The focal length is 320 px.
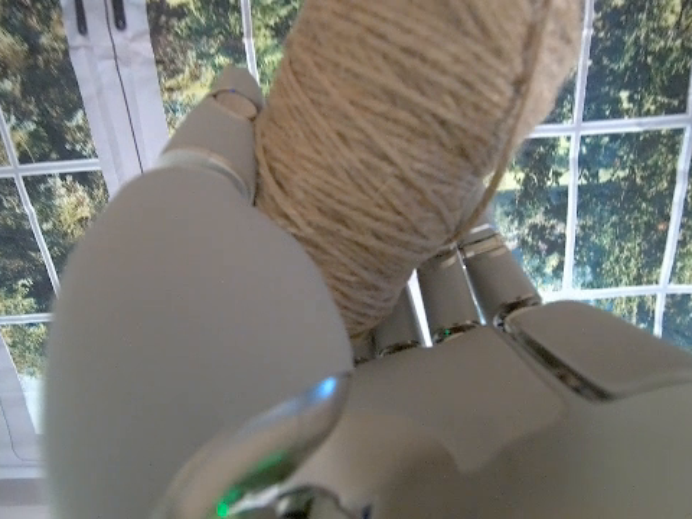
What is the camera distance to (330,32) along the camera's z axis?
7.0 centimetres

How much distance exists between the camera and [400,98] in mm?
68

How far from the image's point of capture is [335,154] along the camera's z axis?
7.5 cm

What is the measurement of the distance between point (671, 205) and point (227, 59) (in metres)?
0.58

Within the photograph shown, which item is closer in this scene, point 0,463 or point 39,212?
point 39,212

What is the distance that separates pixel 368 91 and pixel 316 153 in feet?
0.06

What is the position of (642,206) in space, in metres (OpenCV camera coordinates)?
(0.381, -0.062, 0.419)

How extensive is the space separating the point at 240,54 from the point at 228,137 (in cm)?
37.9

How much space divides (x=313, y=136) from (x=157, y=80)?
427 mm

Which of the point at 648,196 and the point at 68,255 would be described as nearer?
the point at 648,196

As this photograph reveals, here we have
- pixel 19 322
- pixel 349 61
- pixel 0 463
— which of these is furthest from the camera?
pixel 0 463

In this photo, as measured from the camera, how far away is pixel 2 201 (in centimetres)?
44.1

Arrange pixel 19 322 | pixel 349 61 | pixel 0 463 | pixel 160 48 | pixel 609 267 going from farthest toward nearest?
pixel 0 463 → pixel 19 322 → pixel 609 267 → pixel 160 48 → pixel 349 61

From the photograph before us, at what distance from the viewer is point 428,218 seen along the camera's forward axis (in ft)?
0.27

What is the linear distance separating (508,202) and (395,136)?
1.329ft

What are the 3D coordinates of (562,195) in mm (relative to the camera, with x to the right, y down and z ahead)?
(280, -76, 419)

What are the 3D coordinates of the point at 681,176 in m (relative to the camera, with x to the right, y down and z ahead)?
(0.417, -0.095, 0.407)

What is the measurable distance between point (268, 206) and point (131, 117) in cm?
43.7

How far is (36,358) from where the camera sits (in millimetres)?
507

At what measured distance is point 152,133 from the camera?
0.41 metres

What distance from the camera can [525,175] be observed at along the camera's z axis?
0.41 metres

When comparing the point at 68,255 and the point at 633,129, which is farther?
the point at 68,255

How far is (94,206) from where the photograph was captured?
439 mm
